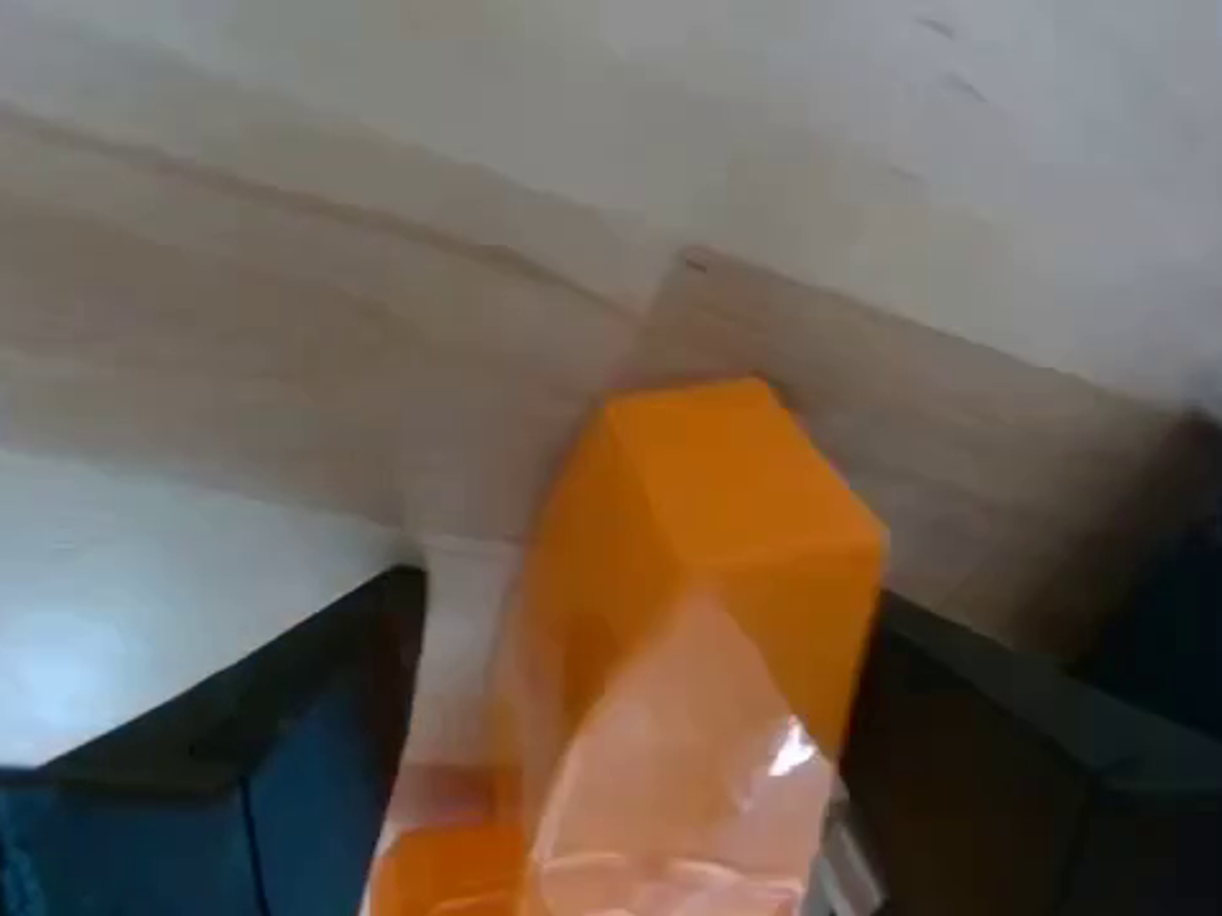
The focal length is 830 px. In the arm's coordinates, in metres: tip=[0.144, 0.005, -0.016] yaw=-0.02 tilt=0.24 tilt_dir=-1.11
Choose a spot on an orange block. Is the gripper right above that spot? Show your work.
Orange block: pixel (690, 636)
Spot straight below the gripper: (613, 601)
Error right in the picture ≈ 0.000 m
Error up in the picture ≈ 0.022 m, after correcting for the viewing angle (in raw pixels, the point is below the landing spot)
Picture right, in the arm's axes = (cos(yaw), sin(yaw)) = (cos(-0.02), sin(-0.02)) = (1.000, -0.020)
Picture up, in the arm's axes = (-sin(yaw), cos(yaw)) = (0.020, 1.000)
Move = error right · picture right + error up · picture up = 0.000 · (1.000, -0.020) + 0.022 · (0.020, 1.000) = (0.000, 0.022) m
Goal = tip + move = (0.144, 0.005) + (0.000, 0.022) = (0.144, 0.027) m
Distance to move = √(0.000² + 0.022²) = 0.022 m
Lined up (within 0.02 m)? 0.022 ≥ 0.02, so no
